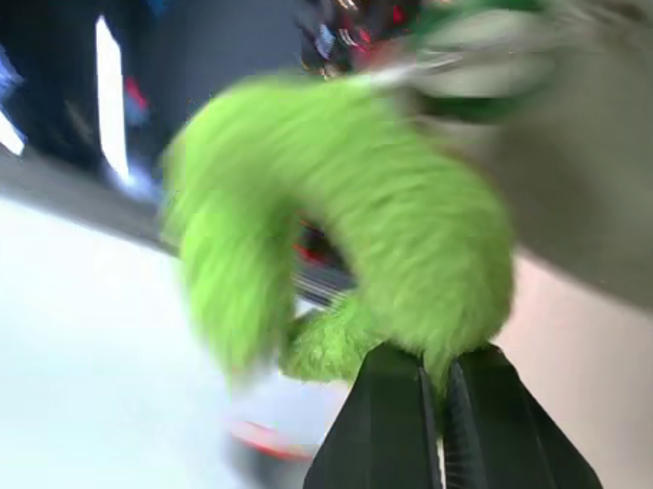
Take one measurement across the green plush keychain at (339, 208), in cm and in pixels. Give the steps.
Physical span ≈ 5.3 cm
Edges: (339, 80), (339, 378)
Apparent span = 378 - 80 = 298 px
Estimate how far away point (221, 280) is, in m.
0.102
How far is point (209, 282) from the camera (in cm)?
10.3
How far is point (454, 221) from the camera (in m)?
0.081
